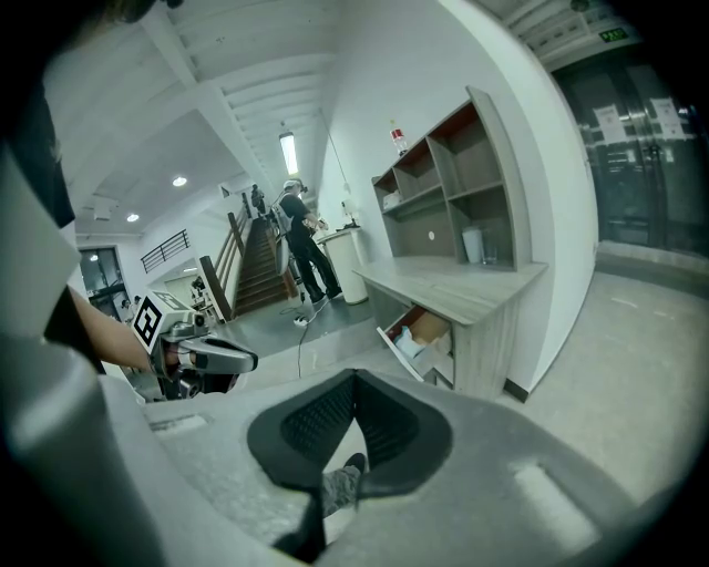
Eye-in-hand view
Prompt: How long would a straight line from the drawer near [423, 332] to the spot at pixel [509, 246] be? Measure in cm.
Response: Approximately 47.4 cm

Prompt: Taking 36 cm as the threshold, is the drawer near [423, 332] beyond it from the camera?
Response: Yes

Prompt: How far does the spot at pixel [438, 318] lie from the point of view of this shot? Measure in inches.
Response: Approximately 21.3 in

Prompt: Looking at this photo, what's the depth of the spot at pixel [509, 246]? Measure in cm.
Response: Approximately 50.0 cm

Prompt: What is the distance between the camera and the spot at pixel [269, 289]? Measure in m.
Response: Approximately 3.154 m

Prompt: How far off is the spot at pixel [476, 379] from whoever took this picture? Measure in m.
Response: Approximately 0.449 m

